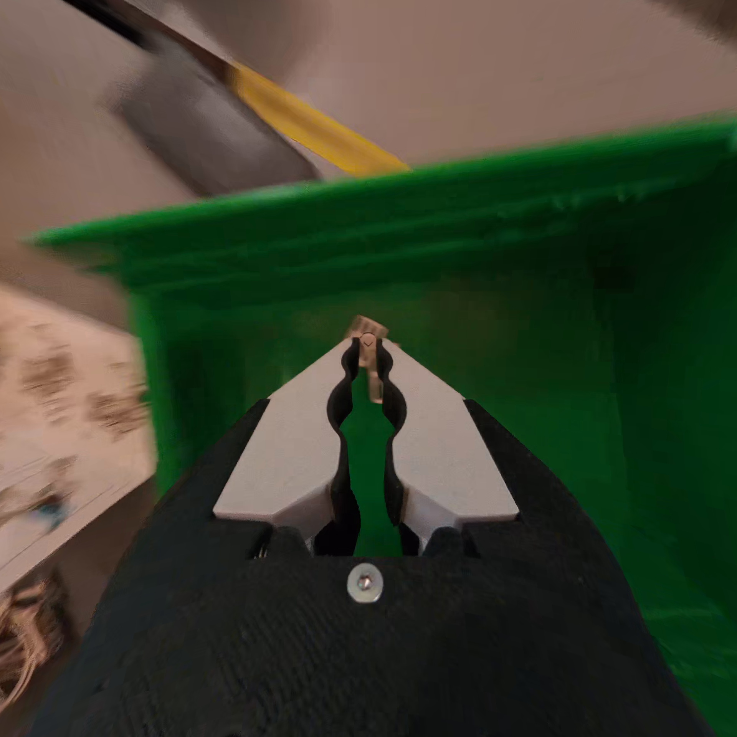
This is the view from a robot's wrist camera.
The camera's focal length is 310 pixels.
What's the distance from my viewpoint to the surface at x=178, y=346?
Around 18.2 cm
Give the depth of the green bin @ x=518, y=359 relative to the camera.
Around 20.1 cm
What is the distance between the camera and the printed sheet @ x=60, y=438?
Around 21.8 cm
Which of the surface at x=349, y=628 or the surface at x=1, y=376 is the shorter distance from the camera?
The surface at x=349, y=628
Say whether the surface at x=57, y=721 sits closer to the lens than the surface at x=687, y=389 does. Write 1 for yes and 0 for no.
1
Relative to the surface at x=606, y=210, how far back does the surface at x=105, y=85 sit?
Around 7.9 cm
